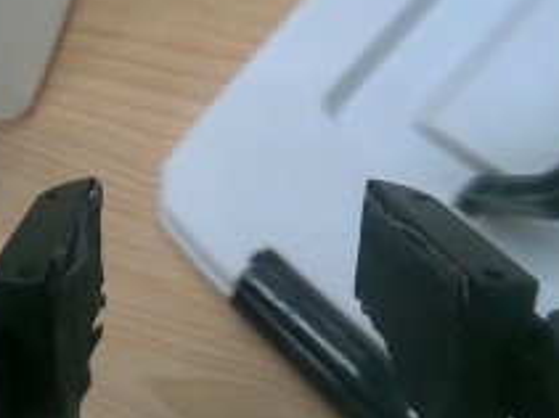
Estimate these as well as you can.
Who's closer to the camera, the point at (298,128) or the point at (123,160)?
the point at (298,128)
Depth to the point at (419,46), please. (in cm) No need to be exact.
around 19cm
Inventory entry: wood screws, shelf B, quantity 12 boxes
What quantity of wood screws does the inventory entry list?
The entry lists 12 boxes of wood screws.
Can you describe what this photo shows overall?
A white, flat-topped object with grooves and a cut-off corner rests on a light wood-grain surface, with a shiny black rounded bar along its edge. Two dark gripper fingers come in from the lower left and right, and part of a pale object shows in the upper left corner. The picture is rather blurry, and another dark piece is partly visible at the right.
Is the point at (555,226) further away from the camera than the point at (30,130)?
no
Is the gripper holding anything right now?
Nothing appears to be held between the gripper's fingers, which are open.
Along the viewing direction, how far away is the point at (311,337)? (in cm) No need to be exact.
around 17cm
